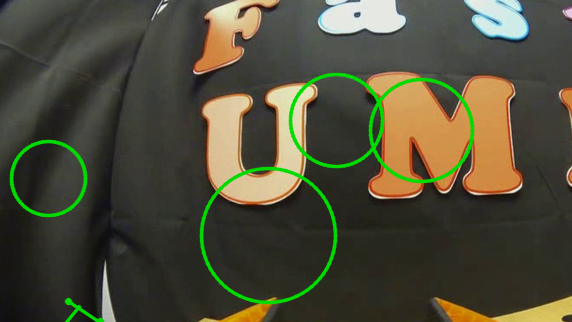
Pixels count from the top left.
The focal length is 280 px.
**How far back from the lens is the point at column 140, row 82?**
About 31.4 inches.

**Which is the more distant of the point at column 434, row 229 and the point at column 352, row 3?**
That's the point at column 352, row 3.

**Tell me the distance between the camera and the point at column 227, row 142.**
28.1 inches, roughly.

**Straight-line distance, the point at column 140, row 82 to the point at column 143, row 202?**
About 17.0 inches apart.

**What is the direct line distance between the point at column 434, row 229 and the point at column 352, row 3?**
Estimated: 28.9 inches.

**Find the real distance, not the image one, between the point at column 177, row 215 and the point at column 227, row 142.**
11.1 inches

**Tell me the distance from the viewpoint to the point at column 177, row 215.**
Roughly 29.2 inches from the viewpoint.

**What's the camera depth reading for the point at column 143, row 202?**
Maybe 28.3 inches.

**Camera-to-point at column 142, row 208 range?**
It's 28.2 inches away.

